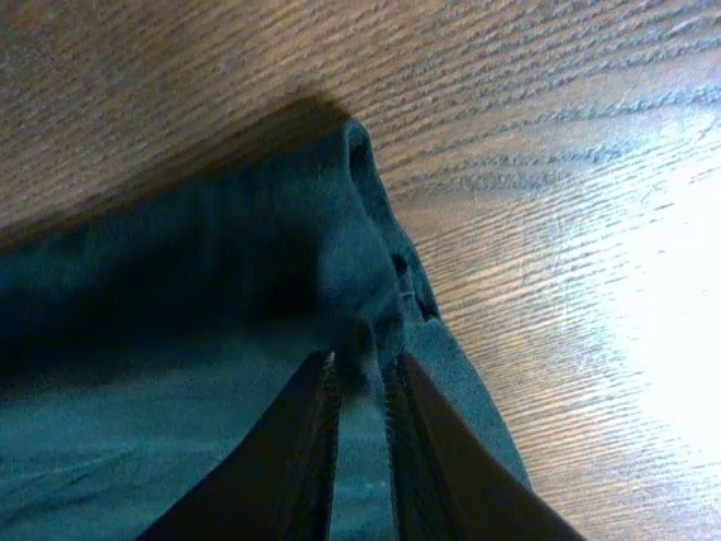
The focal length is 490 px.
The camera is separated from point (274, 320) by 6 inches.
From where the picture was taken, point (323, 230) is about 5 inches away.
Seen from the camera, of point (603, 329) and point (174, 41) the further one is point (603, 329).
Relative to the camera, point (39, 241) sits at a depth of 6 inches.
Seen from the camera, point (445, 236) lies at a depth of 5 inches.
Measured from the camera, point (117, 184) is 6 inches away.
